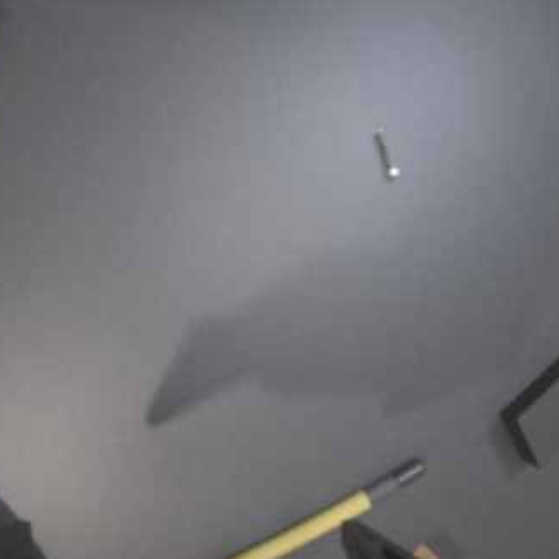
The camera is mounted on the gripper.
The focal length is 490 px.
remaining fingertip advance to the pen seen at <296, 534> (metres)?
0.068 metres

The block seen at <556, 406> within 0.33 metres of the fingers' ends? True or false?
True

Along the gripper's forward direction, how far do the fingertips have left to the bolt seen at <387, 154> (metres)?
0.070 metres

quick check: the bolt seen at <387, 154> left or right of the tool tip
Right

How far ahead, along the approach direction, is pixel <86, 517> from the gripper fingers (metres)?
0.075 metres

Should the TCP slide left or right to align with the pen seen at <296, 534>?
Right

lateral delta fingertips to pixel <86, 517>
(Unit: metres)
0.053 metres to the left

